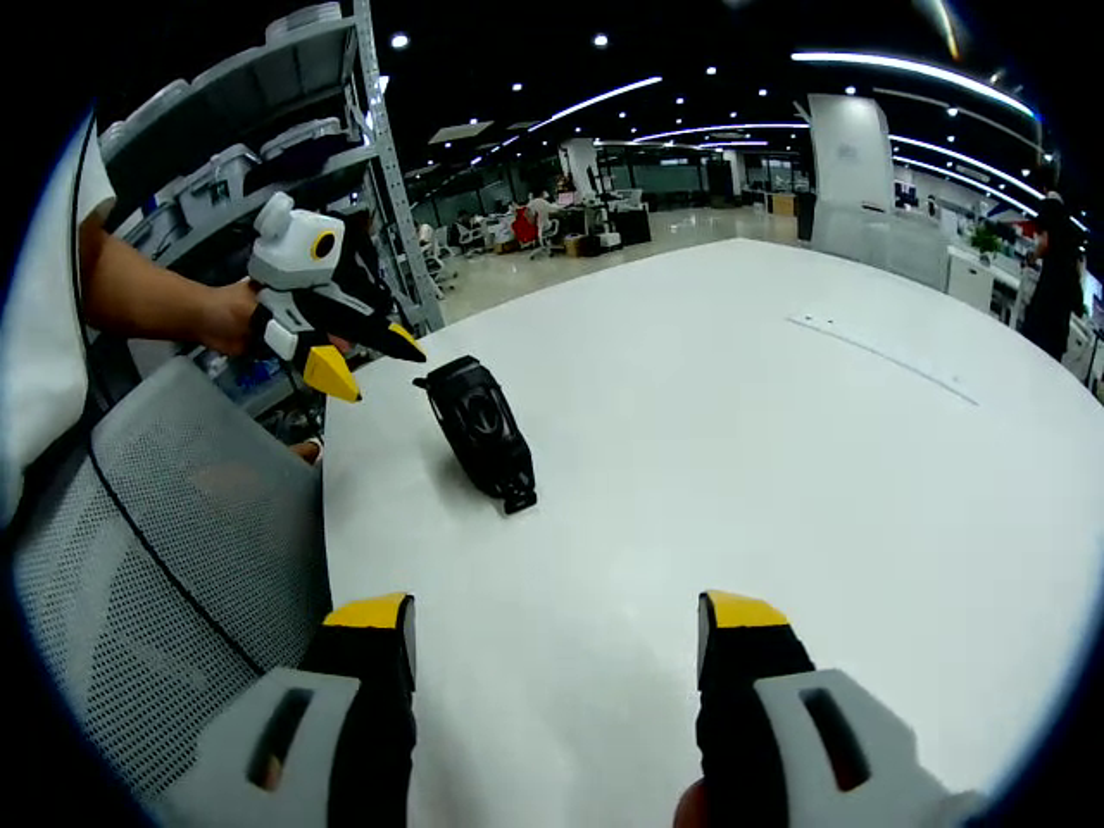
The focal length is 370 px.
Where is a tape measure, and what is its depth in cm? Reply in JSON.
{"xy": [482, 423], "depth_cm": 23.1}
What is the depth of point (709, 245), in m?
0.856
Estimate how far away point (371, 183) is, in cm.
113.2
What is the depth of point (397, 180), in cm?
77.3
